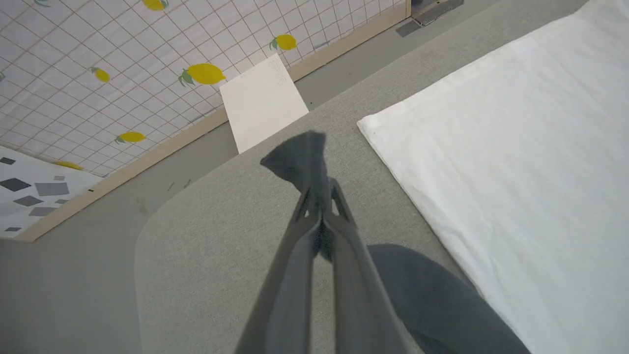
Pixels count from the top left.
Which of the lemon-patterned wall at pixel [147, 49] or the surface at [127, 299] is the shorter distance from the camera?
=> the lemon-patterned wall at pixel [147, 49]
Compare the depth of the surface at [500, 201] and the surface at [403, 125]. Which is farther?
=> the surface at [403, 125]
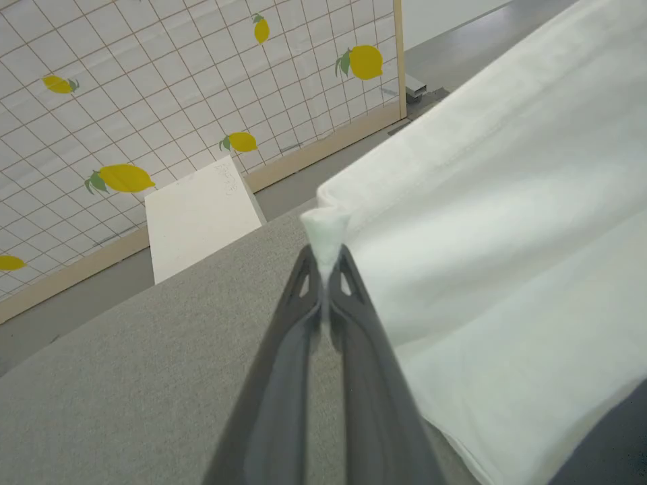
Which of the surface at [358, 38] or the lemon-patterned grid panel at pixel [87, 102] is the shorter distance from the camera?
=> the lemon-patterned grid panel at pixel [87, 102]
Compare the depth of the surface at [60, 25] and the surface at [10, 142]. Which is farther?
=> the surface at [10, 142]
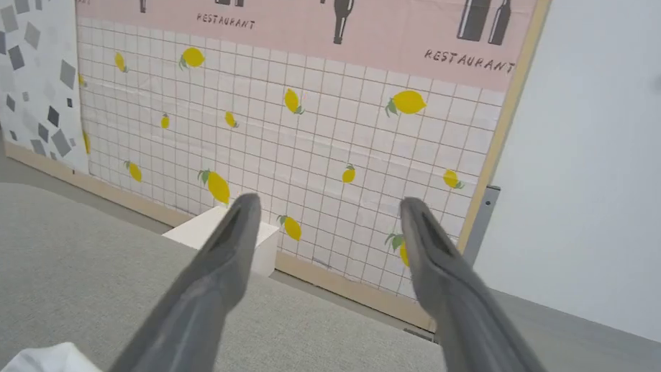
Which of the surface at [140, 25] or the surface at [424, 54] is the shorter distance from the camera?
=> the surface at [424, 54]
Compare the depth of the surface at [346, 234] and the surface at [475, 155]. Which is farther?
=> the surface at [346, 234]
